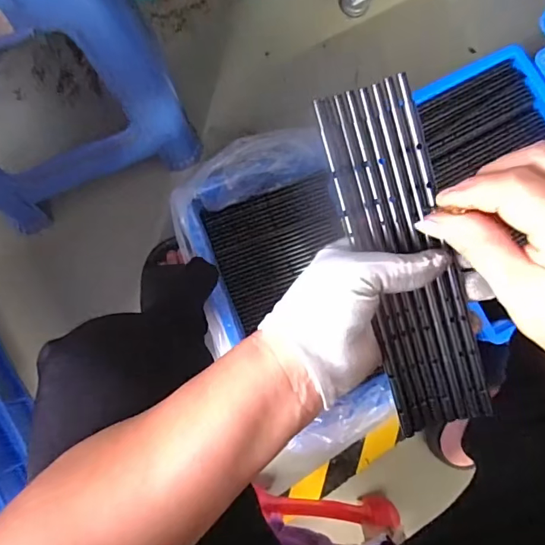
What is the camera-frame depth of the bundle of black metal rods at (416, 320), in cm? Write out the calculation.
Edges: (359, 89), (446, 421)
Actual size parallel to the image plane ≈ 21.6 cm
Size in the image = sqrt((446 - 359)^2 + (421 - 89)^2) = 343 px
Focal length ≈ 460 px
Distance = focal length * actual size / size in the image = 460 * 21.6 / 343 = 29.0 cm
